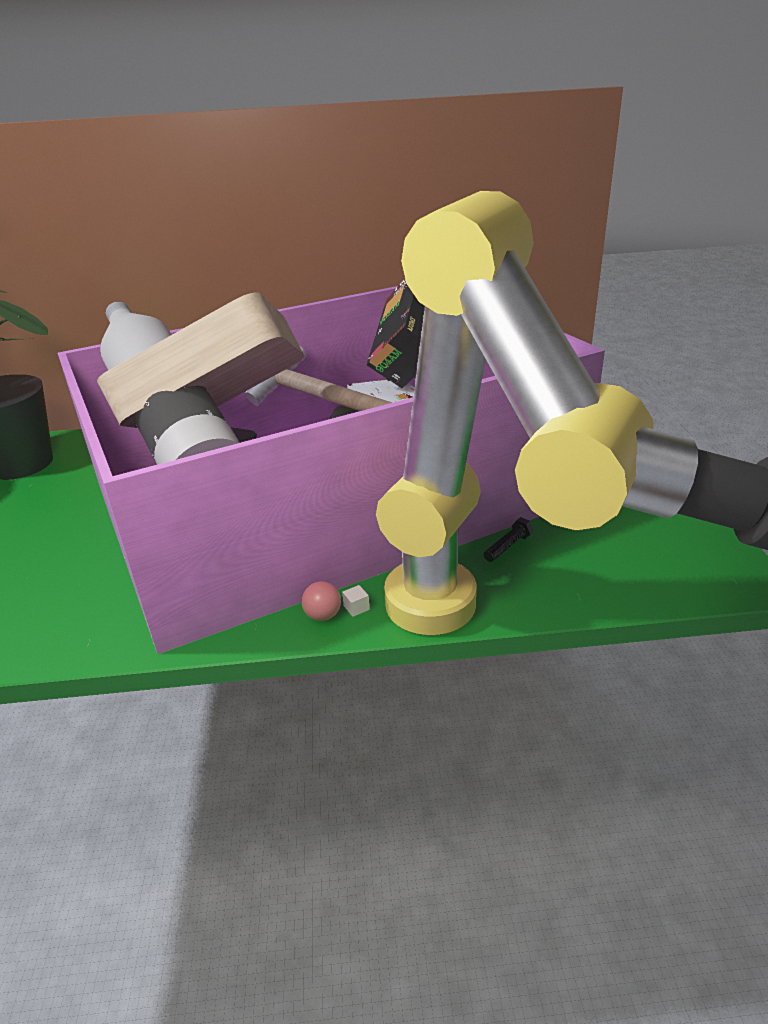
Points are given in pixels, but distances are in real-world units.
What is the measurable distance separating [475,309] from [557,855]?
1.26 m

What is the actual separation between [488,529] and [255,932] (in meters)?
0.95

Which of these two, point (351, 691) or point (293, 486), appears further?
point (351, 691)

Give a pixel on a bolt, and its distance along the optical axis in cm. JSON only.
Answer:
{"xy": [509, 539], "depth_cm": 88.5}

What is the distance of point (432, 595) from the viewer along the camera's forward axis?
2.515 ft

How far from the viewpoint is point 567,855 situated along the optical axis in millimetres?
1422

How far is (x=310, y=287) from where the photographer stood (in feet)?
4.32

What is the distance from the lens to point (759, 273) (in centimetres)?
470.6

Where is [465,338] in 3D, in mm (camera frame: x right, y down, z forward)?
(69, -147, 591)

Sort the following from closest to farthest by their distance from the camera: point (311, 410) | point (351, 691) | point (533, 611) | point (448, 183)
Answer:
point (533, 611), point (311, 410), point (448, 183), point (351, 691)

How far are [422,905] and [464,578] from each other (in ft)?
2.89

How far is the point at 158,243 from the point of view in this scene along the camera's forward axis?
1250 mm

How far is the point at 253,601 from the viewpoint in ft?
2.61

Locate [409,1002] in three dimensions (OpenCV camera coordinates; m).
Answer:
(0.044, 0.854, 1.217)

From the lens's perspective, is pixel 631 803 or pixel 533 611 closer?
pixel 533 611

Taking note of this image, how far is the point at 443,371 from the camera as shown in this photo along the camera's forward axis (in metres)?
0.61

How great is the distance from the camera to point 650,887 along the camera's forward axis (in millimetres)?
1361

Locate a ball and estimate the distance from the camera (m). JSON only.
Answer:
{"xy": [321, 601], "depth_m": 0.775}

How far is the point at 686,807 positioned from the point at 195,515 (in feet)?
4.31
